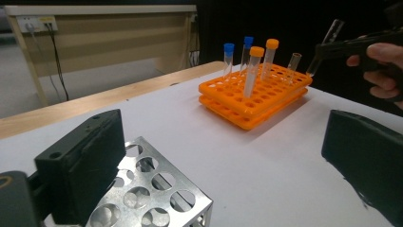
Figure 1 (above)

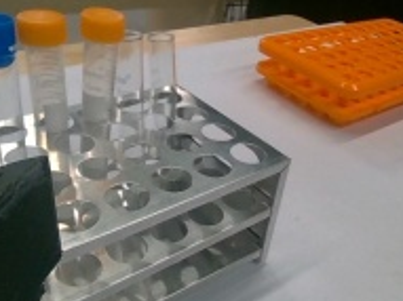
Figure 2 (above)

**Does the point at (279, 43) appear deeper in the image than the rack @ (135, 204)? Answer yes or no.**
Yes.

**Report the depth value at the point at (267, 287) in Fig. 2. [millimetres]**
256 millimetres.

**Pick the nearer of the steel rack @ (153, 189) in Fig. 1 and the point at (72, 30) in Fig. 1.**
The steel rack @ (153, 189) in Fig. 1.

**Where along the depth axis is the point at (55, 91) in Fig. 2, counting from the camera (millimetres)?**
223 millimetres.

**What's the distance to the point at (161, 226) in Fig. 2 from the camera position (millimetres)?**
208 millimetres.

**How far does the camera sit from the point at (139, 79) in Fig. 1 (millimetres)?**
2107 millimetres.

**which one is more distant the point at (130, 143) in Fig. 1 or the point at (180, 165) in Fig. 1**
The point at (180, 165) in Fig. 1.

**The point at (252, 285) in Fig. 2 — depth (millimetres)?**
256 millimetres.

